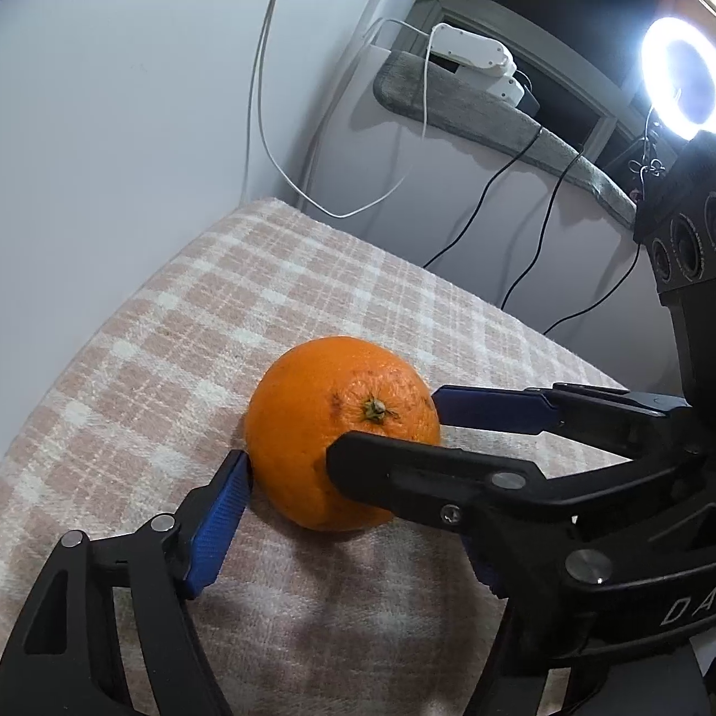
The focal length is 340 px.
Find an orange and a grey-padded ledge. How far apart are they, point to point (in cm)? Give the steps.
Orange: at (331, 386), depth ≈ 10.2 cm
Grey-padded ledge: at (469, 113), depth ≈ 30.5 cm
Offset across the image ≈ 34.5 cm
Depth offset = 30.5 - 10.2 = 20.3 cm
Distance = √(offset across the image² + depth offset²) = √(34.5² + 20.3²) = 40.0 cm
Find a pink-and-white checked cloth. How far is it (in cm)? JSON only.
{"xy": [380, 620], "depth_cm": 10.0}
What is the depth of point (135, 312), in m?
0.15
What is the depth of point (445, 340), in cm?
23.0
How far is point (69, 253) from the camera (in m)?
0.09
